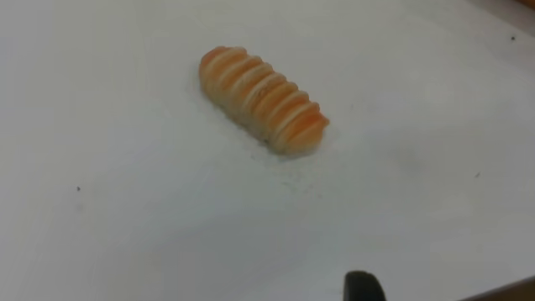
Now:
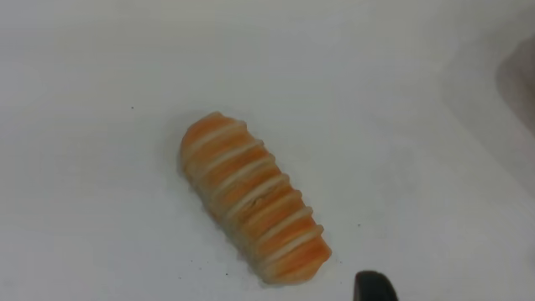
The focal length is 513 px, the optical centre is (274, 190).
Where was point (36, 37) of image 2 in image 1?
[86, 37]
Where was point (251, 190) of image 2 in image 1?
[254, 86]
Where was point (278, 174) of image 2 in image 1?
[274, 73]
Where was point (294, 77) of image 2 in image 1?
[274, 25]
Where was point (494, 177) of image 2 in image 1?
[446, 57]
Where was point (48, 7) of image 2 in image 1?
[90, 17]
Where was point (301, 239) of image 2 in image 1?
[298, 111]
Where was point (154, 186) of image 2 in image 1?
[188, 112]
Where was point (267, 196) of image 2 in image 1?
[267, 87]
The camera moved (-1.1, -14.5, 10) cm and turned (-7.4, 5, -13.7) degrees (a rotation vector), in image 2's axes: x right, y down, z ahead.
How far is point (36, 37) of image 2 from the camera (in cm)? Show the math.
Match in image 1: (86, 37)
Lens distortion: small
Corrected for the turn = (86, 37) rotated by (7.4, -5, 13.7) degrees = (76, -95)
Shift in y = -95 − 37 = -132 px
Pixels from centre = -95 − 190 = -285 px
Depth = (focal length × move down − pixels from centre × move ahead) / shift = (513 × (-14.5) − (-285) × 10) / (-132) = (-7438.5 − (-2850)) / (-132) = -4588.5 / (-132) = 34.8 cm
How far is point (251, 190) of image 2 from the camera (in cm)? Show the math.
Match in image 1: (254, 86)
Lens distortion: small
Corrected for the turn = (254, 86) rotated by (7.4, -5, 13.7) degrees = (242, 7)
Shift in y = 7 − 190 = -183 px
Pixels from centre = 7 − 190 = -183 px
Depth = (focal length × move down − pixels from centre × move ahead) / shift = (513 × (-14.5) − (-183) × 10) / (-183) = (-7438.5 − (-1830)) / (-183) = -5608.5 / (-183) = 30.6 cm
